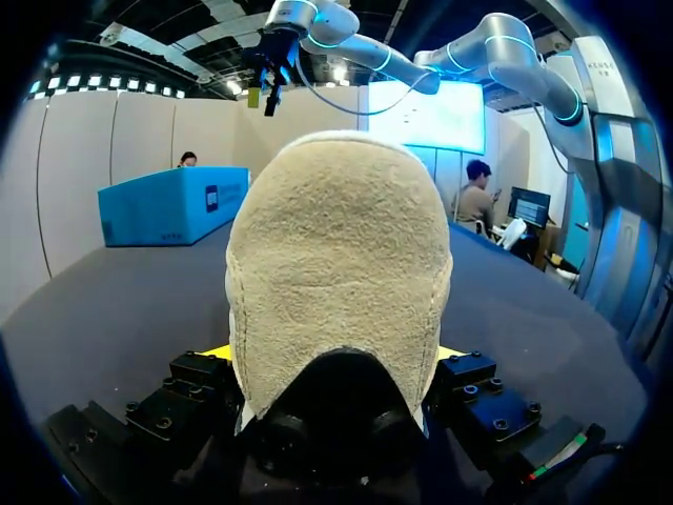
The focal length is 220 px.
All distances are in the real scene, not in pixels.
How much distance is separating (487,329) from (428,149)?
2.221 metres

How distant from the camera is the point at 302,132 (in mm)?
2129

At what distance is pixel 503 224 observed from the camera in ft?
6.501

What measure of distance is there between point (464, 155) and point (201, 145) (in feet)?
8.962

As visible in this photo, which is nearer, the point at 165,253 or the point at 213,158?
the point at 165,253

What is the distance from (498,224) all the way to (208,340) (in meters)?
2.861

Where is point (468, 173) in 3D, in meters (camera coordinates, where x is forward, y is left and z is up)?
(1.579, -1.161, 0.736)

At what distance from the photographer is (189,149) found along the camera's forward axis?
74.76 inches

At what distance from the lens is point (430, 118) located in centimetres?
148.0

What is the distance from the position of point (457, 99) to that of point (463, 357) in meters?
2.049

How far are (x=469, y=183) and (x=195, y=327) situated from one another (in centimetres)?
206.7

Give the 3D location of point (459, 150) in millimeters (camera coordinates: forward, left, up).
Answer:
(1466, -1019, 876)

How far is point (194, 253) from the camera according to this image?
30.7cm

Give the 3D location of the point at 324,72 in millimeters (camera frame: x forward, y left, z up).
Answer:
(3296, 207, 3712)

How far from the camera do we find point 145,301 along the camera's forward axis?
0.172 metres

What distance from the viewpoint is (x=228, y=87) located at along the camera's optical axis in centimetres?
308.3

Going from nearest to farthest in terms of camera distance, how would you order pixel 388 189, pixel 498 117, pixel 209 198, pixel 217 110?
pixel 388 189 → pixel 209 198 → pixel 498 117 → pixel 217 110

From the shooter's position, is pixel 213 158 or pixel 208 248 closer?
pixel 208 248

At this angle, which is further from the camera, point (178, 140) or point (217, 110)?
point (217, 110)

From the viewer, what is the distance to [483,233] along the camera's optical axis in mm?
1546

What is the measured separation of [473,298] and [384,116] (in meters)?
2.015

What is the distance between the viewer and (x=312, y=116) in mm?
2039

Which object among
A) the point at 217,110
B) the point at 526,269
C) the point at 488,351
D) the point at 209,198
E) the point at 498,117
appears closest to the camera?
the point at 488,351
